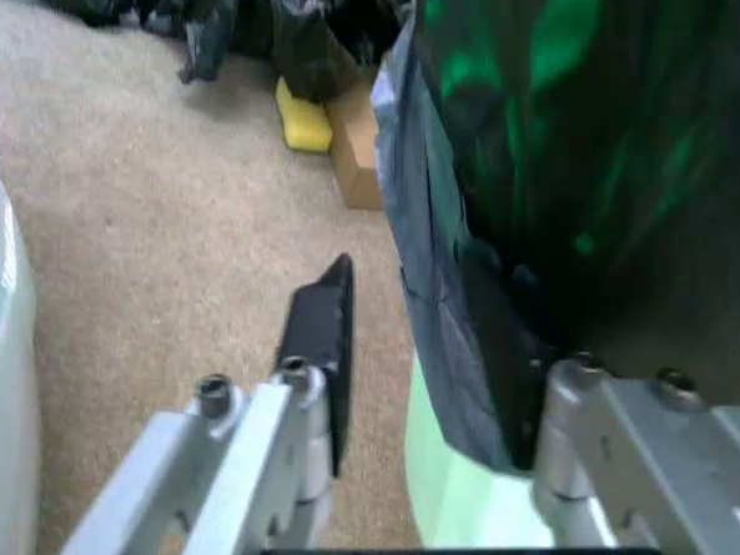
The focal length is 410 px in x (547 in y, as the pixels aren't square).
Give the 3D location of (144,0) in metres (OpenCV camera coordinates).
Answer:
(-0.340, -0.313, 0.599)

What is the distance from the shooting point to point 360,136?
1.920 feet

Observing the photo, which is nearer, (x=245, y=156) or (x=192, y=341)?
(x=192, y=341)

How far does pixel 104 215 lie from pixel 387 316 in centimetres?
33.2

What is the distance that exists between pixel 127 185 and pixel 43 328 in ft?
0.520

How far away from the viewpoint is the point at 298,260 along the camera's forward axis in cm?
50.6

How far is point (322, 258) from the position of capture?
52.1 centimetres

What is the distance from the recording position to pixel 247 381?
0.399 meters

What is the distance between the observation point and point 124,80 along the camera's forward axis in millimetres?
539

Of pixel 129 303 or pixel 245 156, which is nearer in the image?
pixel 129 303

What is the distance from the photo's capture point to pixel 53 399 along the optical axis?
32.6cm

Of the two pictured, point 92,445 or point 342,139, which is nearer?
point 92,445

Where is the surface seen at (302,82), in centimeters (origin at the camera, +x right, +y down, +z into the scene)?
(-9.0, -19.3, 53.2)

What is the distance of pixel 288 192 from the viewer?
0.559 metres

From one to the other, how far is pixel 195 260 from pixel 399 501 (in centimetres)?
29.2

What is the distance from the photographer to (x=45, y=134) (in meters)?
0.452
